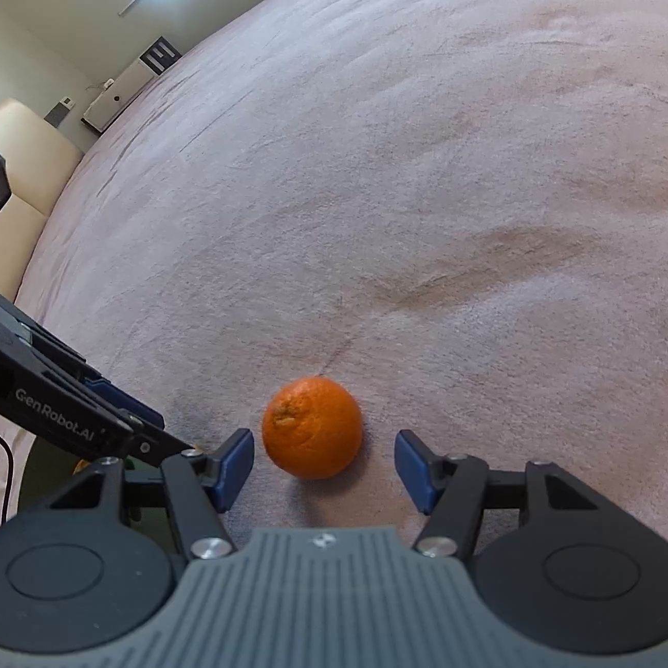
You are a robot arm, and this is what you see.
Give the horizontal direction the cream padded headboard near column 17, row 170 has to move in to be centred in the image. right
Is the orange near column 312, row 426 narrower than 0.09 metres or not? yep
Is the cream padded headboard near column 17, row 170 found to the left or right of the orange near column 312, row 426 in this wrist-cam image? left
